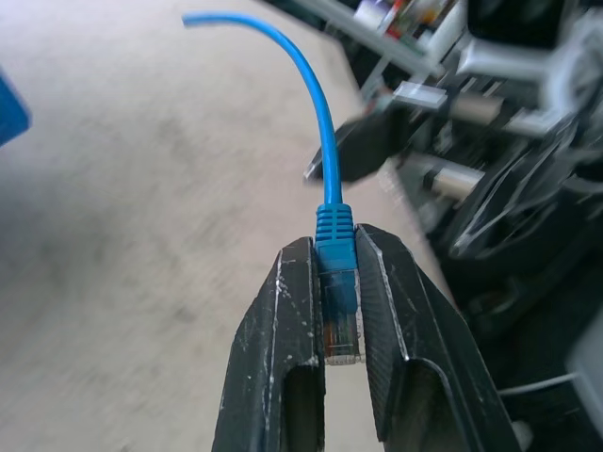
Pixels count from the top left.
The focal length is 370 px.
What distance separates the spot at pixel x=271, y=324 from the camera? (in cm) 6
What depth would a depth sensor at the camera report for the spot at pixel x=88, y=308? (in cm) 14
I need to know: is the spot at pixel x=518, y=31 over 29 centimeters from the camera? Nope.
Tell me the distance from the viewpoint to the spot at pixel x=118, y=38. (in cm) 29
